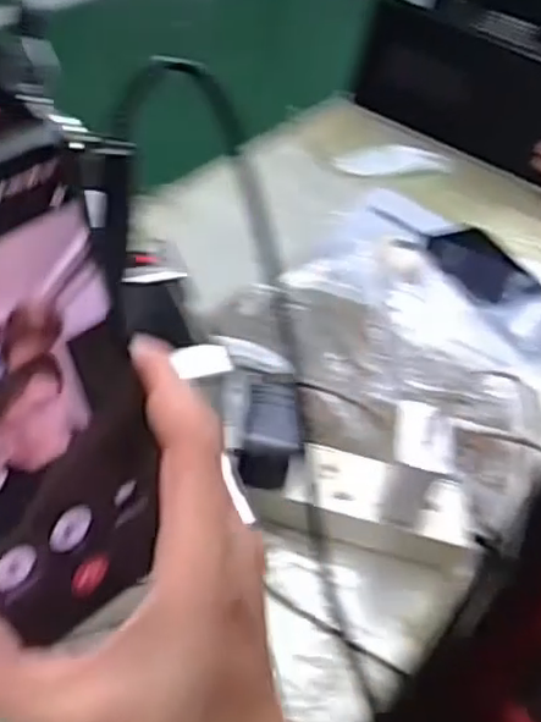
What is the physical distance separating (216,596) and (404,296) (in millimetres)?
495

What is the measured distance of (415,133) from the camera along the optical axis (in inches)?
35.92

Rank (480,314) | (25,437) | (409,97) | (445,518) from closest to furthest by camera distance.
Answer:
1. (25,437)
2. (445,518)
3. (480,314)
4. (409,97)

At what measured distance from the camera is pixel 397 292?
69.8 centimetres

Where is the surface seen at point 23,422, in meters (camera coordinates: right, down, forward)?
(-0.070, 0.017, 0.217)

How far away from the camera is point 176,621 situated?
234 millimetres

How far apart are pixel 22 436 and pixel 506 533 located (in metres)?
0.436

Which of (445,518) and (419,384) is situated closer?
(445,518)

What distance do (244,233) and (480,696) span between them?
2.909 ft

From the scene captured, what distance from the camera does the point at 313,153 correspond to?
880mm

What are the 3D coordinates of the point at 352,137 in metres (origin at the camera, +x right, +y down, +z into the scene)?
(0.091, -0.256, 0.902)

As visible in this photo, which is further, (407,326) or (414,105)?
(414,105)

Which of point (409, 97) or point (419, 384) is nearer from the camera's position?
point (419, 384)

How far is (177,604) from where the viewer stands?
23.3cm

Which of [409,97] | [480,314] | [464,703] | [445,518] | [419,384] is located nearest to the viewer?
[445,518]

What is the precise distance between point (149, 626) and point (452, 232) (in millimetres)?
653

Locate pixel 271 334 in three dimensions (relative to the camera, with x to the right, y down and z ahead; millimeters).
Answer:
(-1, -23, 652)

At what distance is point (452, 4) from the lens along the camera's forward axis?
3.382ft

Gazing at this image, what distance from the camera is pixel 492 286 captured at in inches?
29.21

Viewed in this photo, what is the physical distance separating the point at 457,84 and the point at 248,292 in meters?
0.379

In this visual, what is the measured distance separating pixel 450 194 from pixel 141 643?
741mm

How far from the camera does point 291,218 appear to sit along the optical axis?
0.778m

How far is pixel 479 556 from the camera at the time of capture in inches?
21.54
